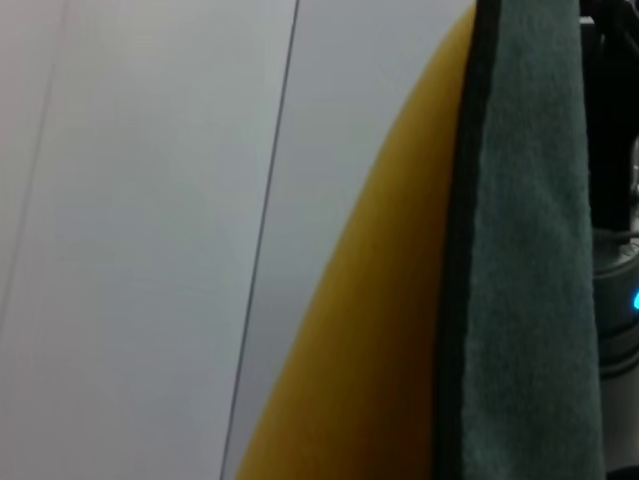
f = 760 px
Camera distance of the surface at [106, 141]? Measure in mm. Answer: 730 millimeters.
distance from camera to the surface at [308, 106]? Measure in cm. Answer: 105.0 centimeters.
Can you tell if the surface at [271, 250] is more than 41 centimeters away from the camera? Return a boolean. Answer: True
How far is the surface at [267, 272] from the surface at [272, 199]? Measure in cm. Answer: 10.2 centimeters.
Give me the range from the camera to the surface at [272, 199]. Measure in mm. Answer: 1033 millimeters.
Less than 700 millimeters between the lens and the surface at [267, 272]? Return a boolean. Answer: False
